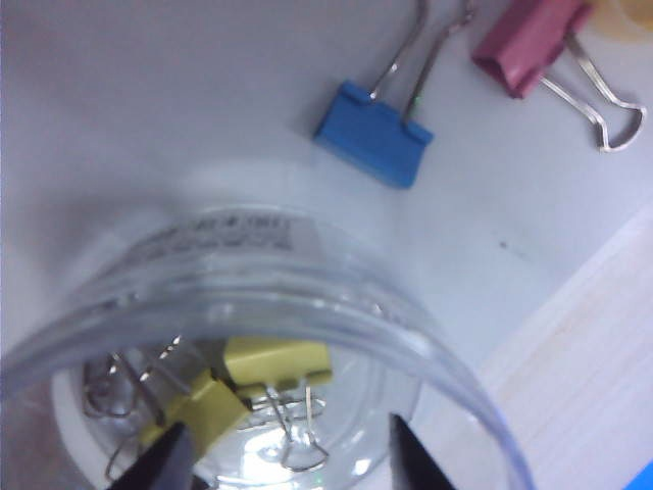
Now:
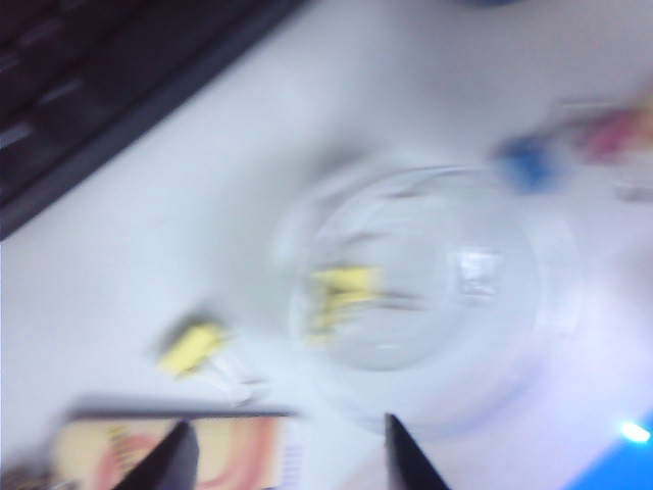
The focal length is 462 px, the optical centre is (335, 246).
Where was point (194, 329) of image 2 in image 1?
out of view
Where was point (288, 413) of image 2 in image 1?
out of view
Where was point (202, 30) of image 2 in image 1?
out of view
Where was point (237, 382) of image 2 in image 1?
out of view
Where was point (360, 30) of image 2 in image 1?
out of view
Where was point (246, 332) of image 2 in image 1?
out of view
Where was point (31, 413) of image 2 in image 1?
out of view
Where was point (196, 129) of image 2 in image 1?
out of view
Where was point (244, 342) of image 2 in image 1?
out of view
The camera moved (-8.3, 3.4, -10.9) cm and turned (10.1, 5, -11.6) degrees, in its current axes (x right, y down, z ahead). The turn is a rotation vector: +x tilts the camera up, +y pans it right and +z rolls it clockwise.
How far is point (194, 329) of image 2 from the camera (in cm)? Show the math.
In image 1: out of view, so can't triangulate
Depth by eye ≈ 21.3 cm
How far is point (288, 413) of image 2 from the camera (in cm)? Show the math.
In image 1: out of view, so can't triangulate
Depth by eye ≈ 22.9 cm
